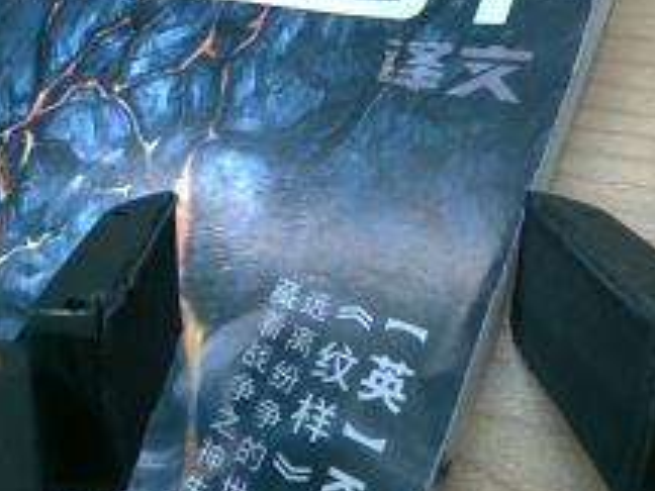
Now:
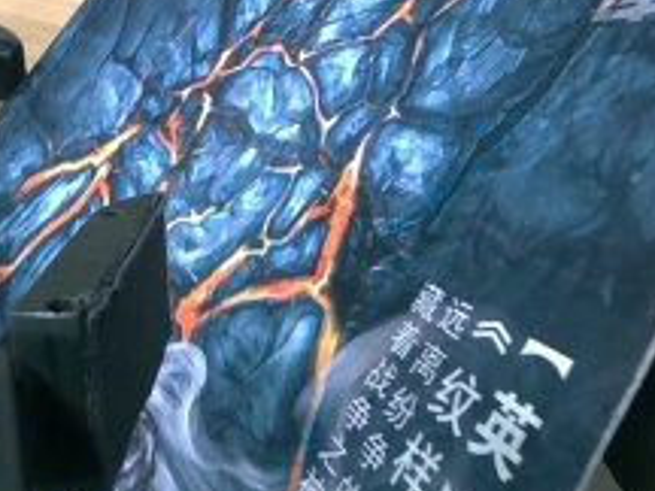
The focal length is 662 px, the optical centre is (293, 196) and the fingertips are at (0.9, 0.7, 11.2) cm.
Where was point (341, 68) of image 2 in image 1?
[155, 96]
